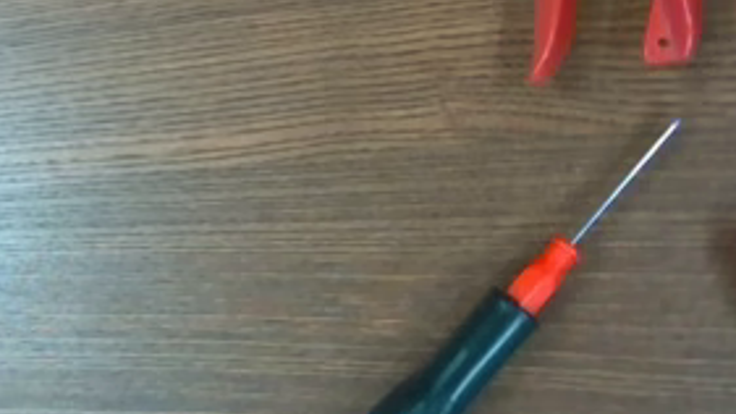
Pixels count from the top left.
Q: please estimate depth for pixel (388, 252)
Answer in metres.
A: Roughly 0.278 m from the viewpoint.
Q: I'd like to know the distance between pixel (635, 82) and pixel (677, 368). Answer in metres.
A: Roughly 0.086 m.
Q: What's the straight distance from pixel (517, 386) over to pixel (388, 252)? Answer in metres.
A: roughly 0.056 m
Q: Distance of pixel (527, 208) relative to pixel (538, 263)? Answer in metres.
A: My estimate is 0.021 m.
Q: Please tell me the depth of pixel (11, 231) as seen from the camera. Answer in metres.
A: Approximately 0.294 m.
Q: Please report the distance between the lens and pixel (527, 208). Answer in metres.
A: Close to 0.273 m.
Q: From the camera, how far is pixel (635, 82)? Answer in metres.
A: Estimated at 0.272 m.
